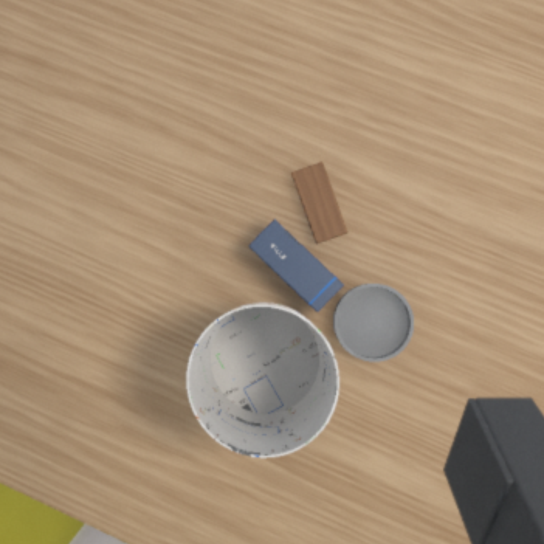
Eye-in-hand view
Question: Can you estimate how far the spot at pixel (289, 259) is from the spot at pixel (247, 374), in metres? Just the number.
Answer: 0.088

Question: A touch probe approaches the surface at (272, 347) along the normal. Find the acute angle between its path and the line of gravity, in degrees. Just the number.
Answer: 0

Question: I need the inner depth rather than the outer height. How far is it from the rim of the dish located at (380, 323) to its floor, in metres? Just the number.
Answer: 0.008

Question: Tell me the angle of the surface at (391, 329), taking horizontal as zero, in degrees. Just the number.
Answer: 0

